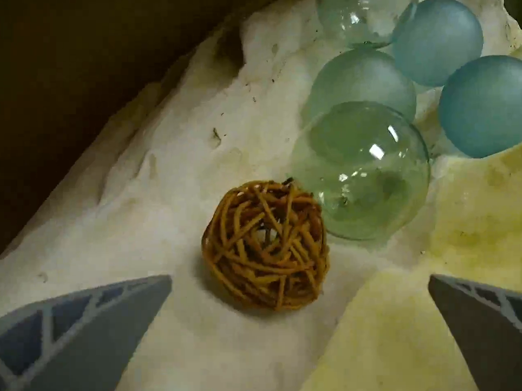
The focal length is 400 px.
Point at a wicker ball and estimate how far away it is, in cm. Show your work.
Location: (263, 244)
Endpoints: (260, 181), (269, 309)
Size in pixels = √((269 - 260)² + (309 - 181)²) = 128 px
Real size ≈ 7.5 cm
Distance = focal length · real size / size in pixels = 400 · 7.5 / 128 = 23.4 cm
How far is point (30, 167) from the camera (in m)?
0.320
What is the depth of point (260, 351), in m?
0.215
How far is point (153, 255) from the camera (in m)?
0.262
